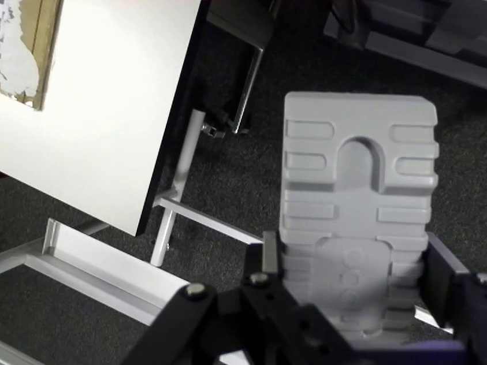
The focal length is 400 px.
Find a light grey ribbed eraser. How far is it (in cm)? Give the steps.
Pixel: (359, 214)
Opposite edges: (352, 337), (363, 94)
Apparent size = √((363 − 352)² + (337 − 94)²) = 243 px
Physical size ≈ 9.3 cm
Depth = focal length × physical size / apparent size = 400 × 9.3 / 243 = 15.3 cm
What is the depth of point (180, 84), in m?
0.516
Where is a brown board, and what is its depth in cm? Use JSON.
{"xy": [43, 64], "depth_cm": 55.3}
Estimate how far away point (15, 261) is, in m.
0.690
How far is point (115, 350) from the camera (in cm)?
163.3
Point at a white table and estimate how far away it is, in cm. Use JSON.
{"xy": [97, 116], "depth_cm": 55.4}
